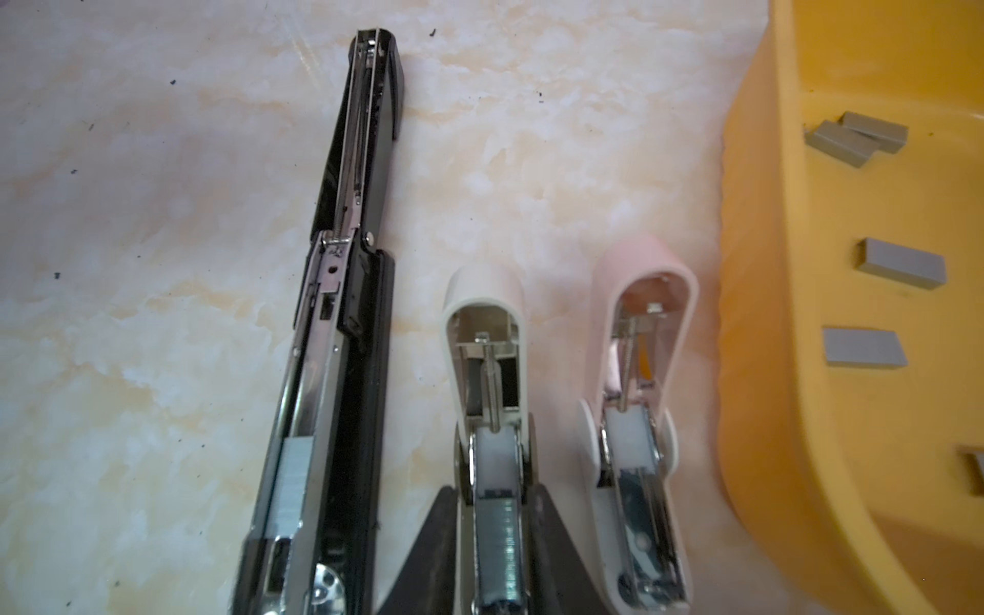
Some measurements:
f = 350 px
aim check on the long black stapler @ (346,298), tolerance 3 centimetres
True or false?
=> False
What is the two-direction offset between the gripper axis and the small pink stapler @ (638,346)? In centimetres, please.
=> right by 4.3 and up by 3.5
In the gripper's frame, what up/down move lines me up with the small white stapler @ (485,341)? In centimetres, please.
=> up by 4.2
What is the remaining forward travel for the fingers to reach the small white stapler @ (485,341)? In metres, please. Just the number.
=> 0.012
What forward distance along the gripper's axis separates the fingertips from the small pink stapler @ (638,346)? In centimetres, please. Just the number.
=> 1.9
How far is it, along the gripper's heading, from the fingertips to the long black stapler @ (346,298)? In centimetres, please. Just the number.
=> 6.1
